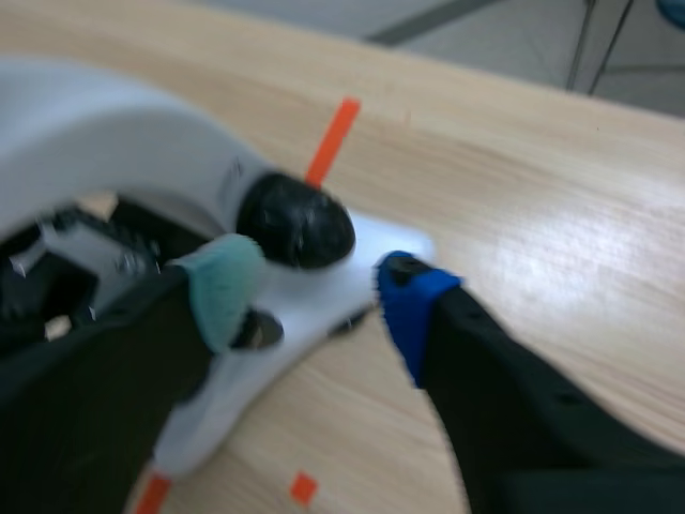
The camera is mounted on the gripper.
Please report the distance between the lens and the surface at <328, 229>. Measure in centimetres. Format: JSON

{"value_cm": 23.3}

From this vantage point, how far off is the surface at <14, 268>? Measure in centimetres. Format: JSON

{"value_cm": 21.4}

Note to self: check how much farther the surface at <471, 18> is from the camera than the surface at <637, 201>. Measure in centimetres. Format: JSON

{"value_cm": 95.7}

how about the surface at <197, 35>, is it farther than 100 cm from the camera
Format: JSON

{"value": false}

